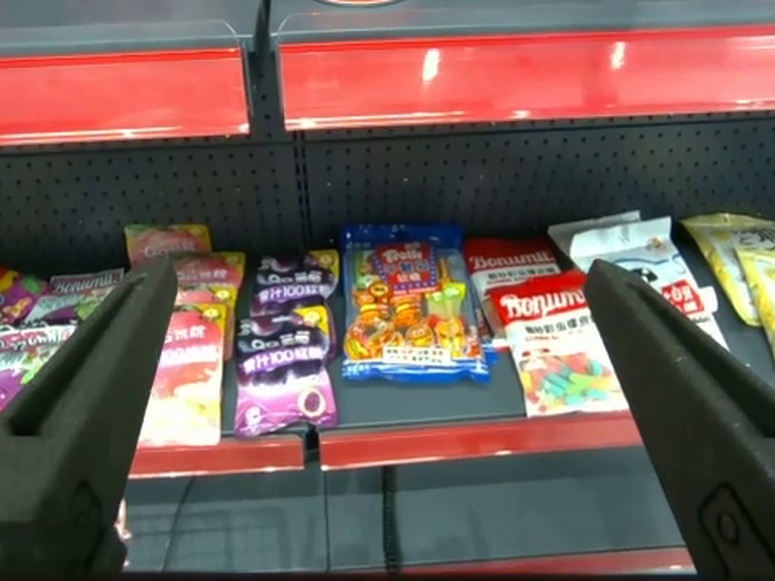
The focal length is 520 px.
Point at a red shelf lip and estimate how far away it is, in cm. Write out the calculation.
Position in the image: (548, 75)
Opposite edges: (570, 33), (573, 117)
Apparent size = √((573 - 570)² + (117 - 33)²) = 84 px
True size ≈ 3.8 cm
Depth = focal length × true size / apparent size = 520 × 3.8 / 84 = 23.5 cm
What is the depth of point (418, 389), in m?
0.582
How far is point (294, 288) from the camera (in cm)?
65.8
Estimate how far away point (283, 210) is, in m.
0.683
